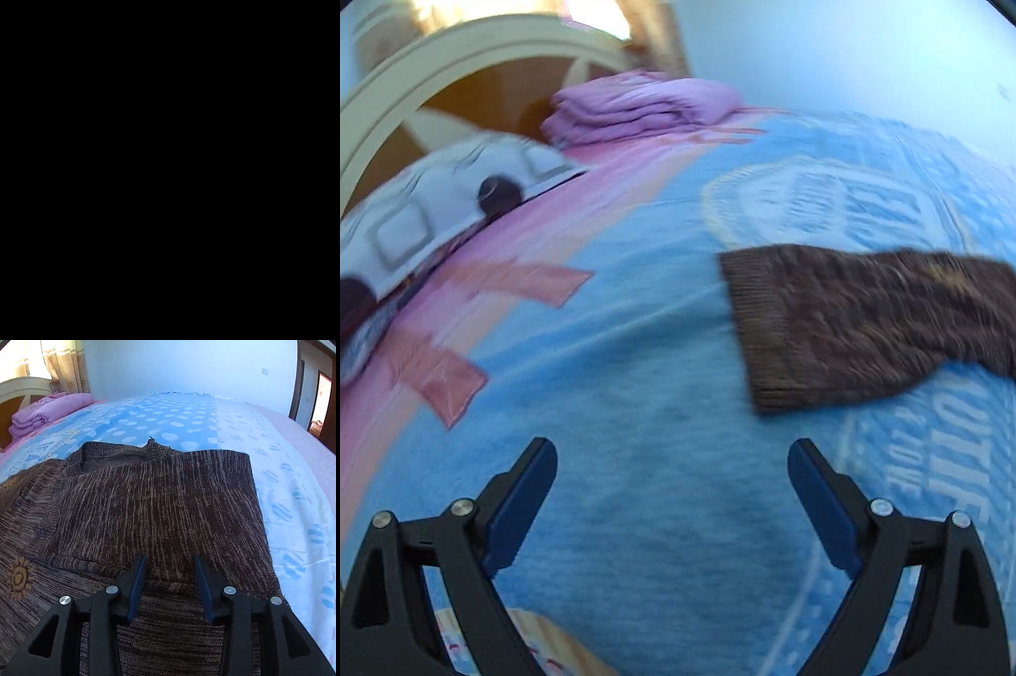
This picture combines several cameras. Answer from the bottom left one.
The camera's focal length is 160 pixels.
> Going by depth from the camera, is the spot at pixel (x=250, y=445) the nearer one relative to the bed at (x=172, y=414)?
Yes
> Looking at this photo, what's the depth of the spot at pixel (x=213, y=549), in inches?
The camera is separated from the spot at pixel (x=213, y=549) by 4.6 inches.
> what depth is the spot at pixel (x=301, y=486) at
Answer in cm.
The distance between the lens and the spot at pixel (x=301, y=486) is 18.7 centimetres.
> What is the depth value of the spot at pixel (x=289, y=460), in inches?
The distance from the camera to the spot at pixel (x=289, y=460) is 9.5 inches.
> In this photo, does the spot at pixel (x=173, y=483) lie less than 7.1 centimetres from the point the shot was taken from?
No
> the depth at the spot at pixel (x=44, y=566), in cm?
In this image, the depth of the spot at pixel (x=44, y=566) is roughly 11.1 centimetres.
